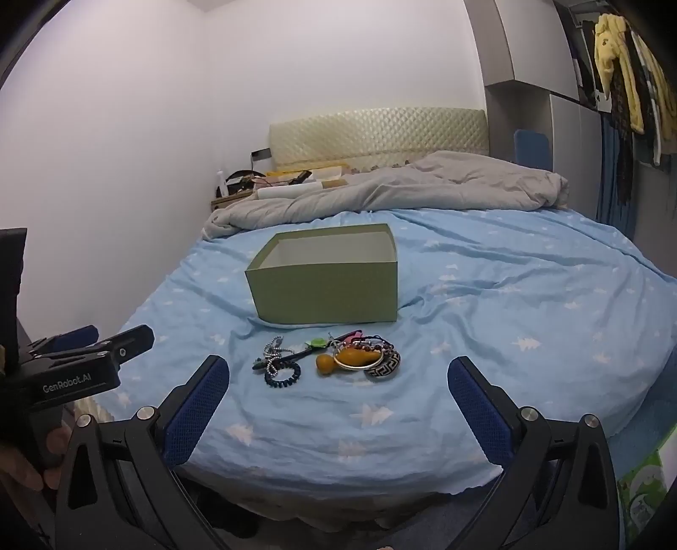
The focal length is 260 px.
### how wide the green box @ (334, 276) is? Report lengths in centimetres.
From the image, the width of the green box @ (334, 276) is estimated at 23.3 cm.

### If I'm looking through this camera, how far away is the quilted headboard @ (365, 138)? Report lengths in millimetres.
The quilted headboard @ (365, 138) appears at a camera distance of 1739 mm.

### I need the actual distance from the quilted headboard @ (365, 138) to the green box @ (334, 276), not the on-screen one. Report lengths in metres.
The segment joining the quilted headboard @ (365, 138) and the green box @ (334, 276) has a length of 1.741 m.

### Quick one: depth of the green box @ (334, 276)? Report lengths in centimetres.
The green box @ (334, 276) is at a depth of 38.7 cm.

